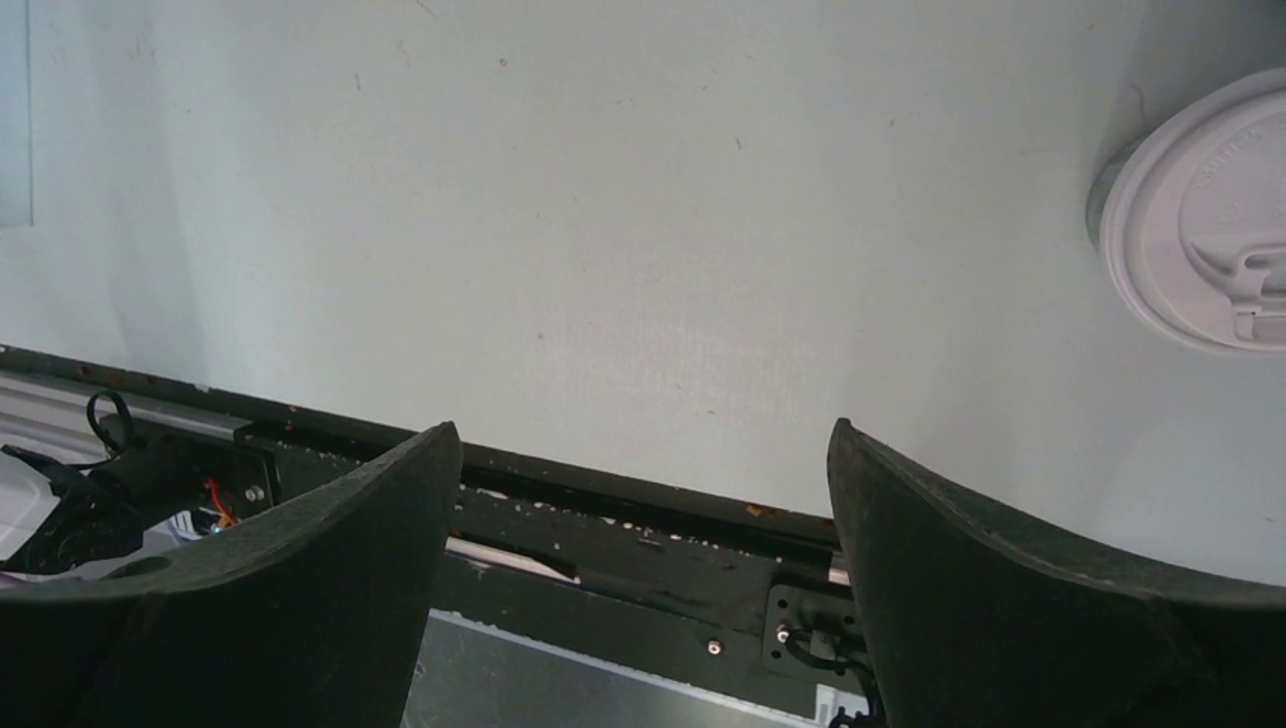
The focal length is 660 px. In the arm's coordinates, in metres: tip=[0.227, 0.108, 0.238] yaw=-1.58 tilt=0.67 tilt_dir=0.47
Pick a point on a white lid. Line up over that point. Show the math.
White lid: at (1213, 228)
Where the gripper would land: (789, 276)
Gap right in the image ≈ 0.145 m
Gap up in the image ≈ 0.041 m
Image right, in the arm's axes = (cos(yaw), sin(yaw)) = (cos(-1.58), sin(-1.58)) = (-0.009, -1.000)
Image up, in the arm's axes = (-sin(yaw), cos(yaw)) = (1.000, -0.009)
Move = gap right · image right + gap up · image up = 0.145 · (-0.009, -1.000) + 0.041 · (1.000, -0.009) = (0.040, -0.145) m
New position = tip + move = (0.227, 0.108) + (0.040, -0.145) = (0.267, -0.037) m
Distance to move = √(0.040² + (-0.145)²) = 0.150 m
Lined up already (within 0.02 m)? 0.150 ≥ 0.02, so no
